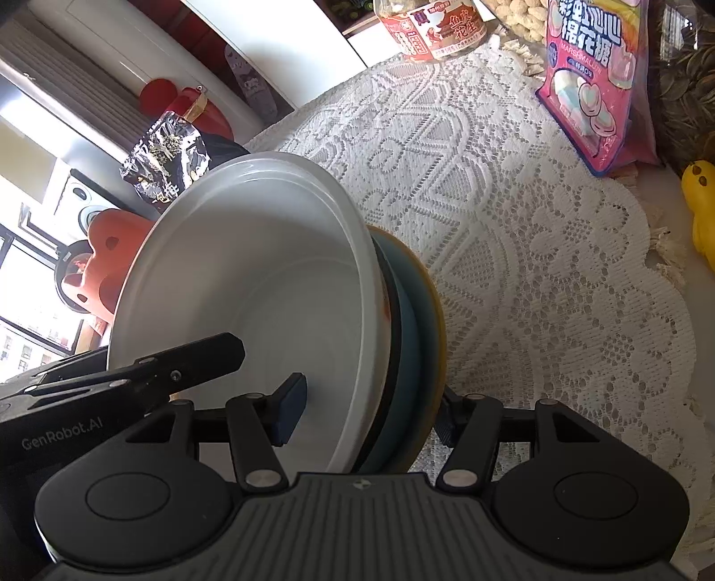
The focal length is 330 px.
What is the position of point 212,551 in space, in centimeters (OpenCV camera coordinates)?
(-2.2, 3.7, 3.5)

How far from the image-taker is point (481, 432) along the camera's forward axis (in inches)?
2.82

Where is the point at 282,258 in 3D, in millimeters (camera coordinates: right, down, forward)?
(-36, -19, 149)

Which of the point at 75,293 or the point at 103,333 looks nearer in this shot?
the point at 75,293

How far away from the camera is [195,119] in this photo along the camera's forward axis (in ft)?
3.817

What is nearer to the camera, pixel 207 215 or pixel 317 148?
pixel 207 215

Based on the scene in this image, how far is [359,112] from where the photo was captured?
0.358 meters

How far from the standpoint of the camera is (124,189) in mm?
1437

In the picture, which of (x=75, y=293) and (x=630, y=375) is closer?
(x=630, y=375)

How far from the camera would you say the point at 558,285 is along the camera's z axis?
16.1cm

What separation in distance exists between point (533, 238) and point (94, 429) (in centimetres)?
23.1

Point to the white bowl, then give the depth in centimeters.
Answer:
(268, 286), 15.6 centimeters

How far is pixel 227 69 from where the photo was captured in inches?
56.54

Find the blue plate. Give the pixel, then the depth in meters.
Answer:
[425,330], 0.098 meters

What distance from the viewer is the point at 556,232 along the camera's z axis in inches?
6.76

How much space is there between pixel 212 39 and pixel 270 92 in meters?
0.501

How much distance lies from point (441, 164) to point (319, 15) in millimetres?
1446

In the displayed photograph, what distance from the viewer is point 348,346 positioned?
127 mm

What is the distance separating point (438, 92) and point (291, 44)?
1.404m
